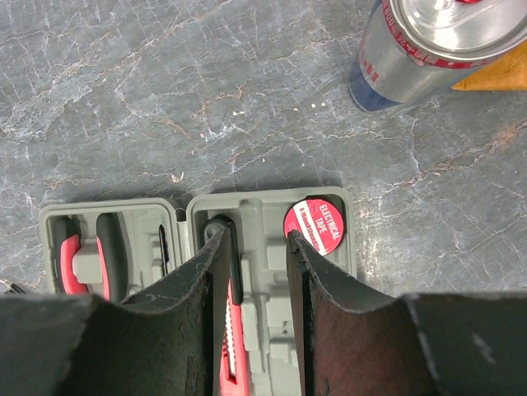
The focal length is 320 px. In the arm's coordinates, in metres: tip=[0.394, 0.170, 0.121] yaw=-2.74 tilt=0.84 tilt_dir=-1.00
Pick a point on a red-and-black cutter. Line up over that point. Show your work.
Red-and-black cutter: at (64, 227)
Going straight down, the gripper lands at: (281, 214)
Error right in the image ≈ -0.176 m
Error up in the image ≈ -0.011 m
Image right, in the arm's axes = (cos(yaw), sin(yaw)) = (cos(-2.74), sin(-2.74)) = (-0.920, -0.391)
Image up, in the arm's axes = (-sin(yaw), cos(yaw)) = (0.391, -0.920)
Move = error right × image right + error up × image up = -0.176 × (-0.920, -0.391) + (-0.011) × (0.391, -0.920) = (0.158, 0.079) m
Target = tip + move = (0.394, 0.170) + (0.158, 0.079) = (0.552, 0.249) m
Length of the move = √(0.158² + 0.079²) = 0.177 m
Lined up already (within 0.02 m)? 0.177 ≥ 0.02, so no
